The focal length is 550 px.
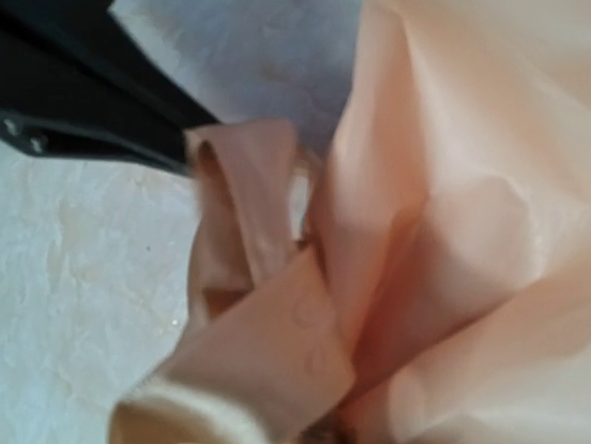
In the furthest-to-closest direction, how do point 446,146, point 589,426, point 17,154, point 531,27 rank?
point 17,154 → point 446,146 → point 531,27 → point 589,426

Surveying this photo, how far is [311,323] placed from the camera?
0.368ft

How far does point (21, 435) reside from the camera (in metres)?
0.241

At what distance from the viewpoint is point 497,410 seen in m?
0.093

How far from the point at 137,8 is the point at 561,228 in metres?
0.264

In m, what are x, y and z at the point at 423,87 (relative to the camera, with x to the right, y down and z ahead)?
(0.034, -0.035, 0.139)

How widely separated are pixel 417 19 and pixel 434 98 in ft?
0.072

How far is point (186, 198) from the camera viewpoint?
22.7 cm

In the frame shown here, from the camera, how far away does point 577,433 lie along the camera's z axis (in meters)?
0.082

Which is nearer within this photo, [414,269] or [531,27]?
[531,27]

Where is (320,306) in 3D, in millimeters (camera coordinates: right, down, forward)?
(5, 18, 116)

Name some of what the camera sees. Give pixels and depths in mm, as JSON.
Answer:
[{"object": "broad ribbon", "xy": [256, 351], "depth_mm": 104}]

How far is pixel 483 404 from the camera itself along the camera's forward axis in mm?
95

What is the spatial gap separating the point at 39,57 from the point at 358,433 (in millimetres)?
120

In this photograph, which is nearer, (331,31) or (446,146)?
(446,146)

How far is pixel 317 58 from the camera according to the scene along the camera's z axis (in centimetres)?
21.4

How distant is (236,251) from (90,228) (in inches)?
6.19

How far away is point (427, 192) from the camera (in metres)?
0.142
